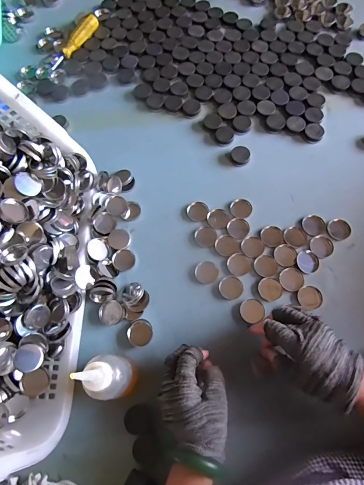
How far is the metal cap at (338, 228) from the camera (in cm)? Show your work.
Edges: (326, 229), (351, 230)
Actual size parallel to the image plane ≈ 3.9 cm
Size in pixels = √((351 - 326)² + (230 - 229)²) = 25 px
Focal length ≈ 310 px
Depth = focal length · actual size / size in pixels = 310 · 3.9 / 25 = 48.4 cm
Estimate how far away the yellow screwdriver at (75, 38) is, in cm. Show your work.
Edges: (98, 19), (51, 67)
Actual size parallel to the image plane ≈ 13.5 cm
Size in pixels = √((98 - 51)² + (67 - 19)²) = 67 px
Depth = focal length · actual size / size in pixels = 310 · 13.5 / 67 = 62.5 cm
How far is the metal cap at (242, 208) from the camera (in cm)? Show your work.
Edges: (229, 208), (252, 208)
Actual size parallel to the image plane ≈ 3.8 cm
Size in pixels = 252 - 229 = 23 px
Depth = focal length · actual size / size in pixels = 310 · 3.8 / 23 = 51.2 cm
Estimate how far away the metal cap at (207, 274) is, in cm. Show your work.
Edges: (194, 273), (218, 273)
Actual size parallel to the image plane ≈ 3.7 cm
Size in pixels = 218 - 194 = 24 px
Depth = focal length · actual size / size in pixels = 310 · 3.7 / 24 = 47.8 cm
